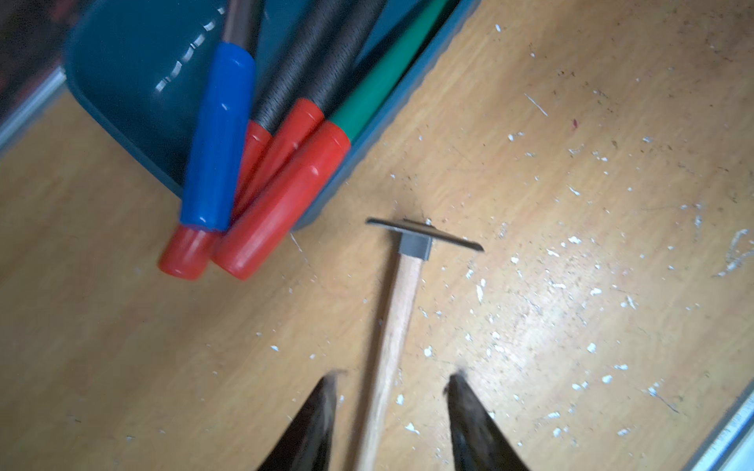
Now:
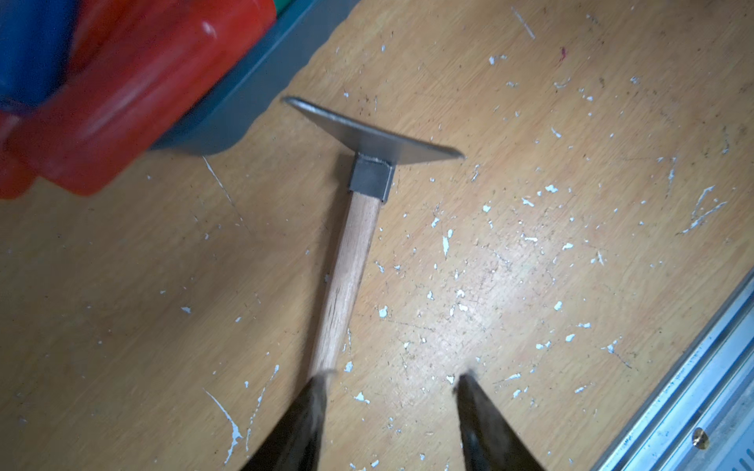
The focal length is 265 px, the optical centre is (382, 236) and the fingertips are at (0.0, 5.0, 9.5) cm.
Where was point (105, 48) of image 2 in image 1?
[258, 191]
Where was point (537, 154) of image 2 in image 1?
[558, 210]
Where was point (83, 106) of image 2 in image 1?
[249, 230]
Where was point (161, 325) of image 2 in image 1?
[257, 360]
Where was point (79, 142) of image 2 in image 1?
[248, 251]
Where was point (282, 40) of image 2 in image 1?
[353, 158]
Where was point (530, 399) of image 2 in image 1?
[571, 439]
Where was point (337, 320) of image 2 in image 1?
[391, 358]
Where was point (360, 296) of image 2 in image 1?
[409, 338]
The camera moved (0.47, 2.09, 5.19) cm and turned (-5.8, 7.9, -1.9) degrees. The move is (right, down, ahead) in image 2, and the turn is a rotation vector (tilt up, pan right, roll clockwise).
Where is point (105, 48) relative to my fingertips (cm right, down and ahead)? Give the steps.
Match in image 1: (258, 191)
Lens distortion: small
Without the rotation = (258, 191) rotated by (5.8, -7.9, 1.9) degrees = (208, 153)
Shift in y = 153 - 48 = 105 px
Pixels from centre = 153 - 236 = -83 px
Depth = (focal length * move down - pixels from centre * move ahead) / shift = (265 * 2.09 - (-83) * 5.19) / 105 = (553.85 - (-430.77)) / 105 = 984.62 / 105 = 9.4 cm
Right of the camera ≈ -9.9 cm
Down from the camera ≈ -6.3 cm
From the fingertips = (right, down, depth) - fingertips = (-9.9, -6.3, 9.4) - (0.0, 5.0, 9.5) = (-9.9, -11.3, -0.1) cm
Between the fingers? no
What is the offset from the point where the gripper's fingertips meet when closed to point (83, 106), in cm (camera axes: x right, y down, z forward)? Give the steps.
Match in image 1: (249, 230)
Lens distortion: small
Without the rotation = (249, 230) rotated by (5.8, -7.9, 1.9) degrees = (199, 196)
Shift in x = 199 - 83 = 116 px
Pixels from centre = 199 - 382 = -183 px
Depth = (focal length * move right - pixels from centre * move ahead) / shift = (265 * 0.47 - (-183) * 5.19) / 116 = (124.55 - (-949.77)) / 116 = 1074.32 / 116 = 9.3 cm
Right of the camera ≈ -10.6 cm
Down from the camera ≈ -4.3 cm
From the fingertips = (right, down, depth) - fingertips = (-10.6, -4.3, 9.3) - (0.0, 5.0, 9.5) = (-10.6, -9.3, -0.2) cm
Between the fingers? no
